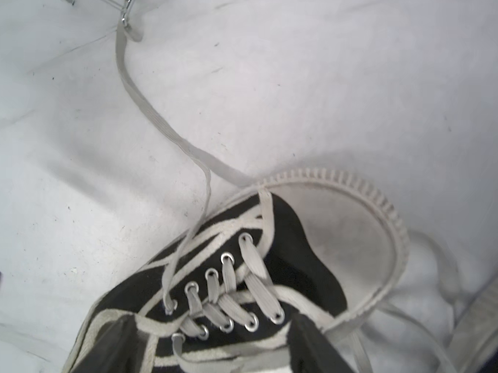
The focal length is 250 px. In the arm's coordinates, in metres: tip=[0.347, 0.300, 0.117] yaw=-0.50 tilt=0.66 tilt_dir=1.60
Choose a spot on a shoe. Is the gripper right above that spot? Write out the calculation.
Shoe: at (273, 259)
Where the gripper would land: (242, 295)
Error right in the picture ≈ 0.015 m
Error up in the picture ≈ 0.017 m
Picture right, in the arm's axes = (cos(yaw), sin(yaw)) = (cos(-0.50), sin(-0.50)) = (0.878, -0.479)
Picture up, in the arm's axes = (-sin(yaw), cos(yaw)) = (0.479, 0.878)
Move = error right × picture right + error up × picture up = 0.015 × (0.878, -0.479) + 0.017 × (0.479, 0.878) = (0.021, 0.008) m
Target = tip + move = (0.347, 0.300) + (0.021, 0.008) = (0.368, 0.308) m
Distance to move = √(0.021² + 0.008²) = 0.022 m
Lined up (within 0.02 m)? 0.022 ≥ 0.02, so no
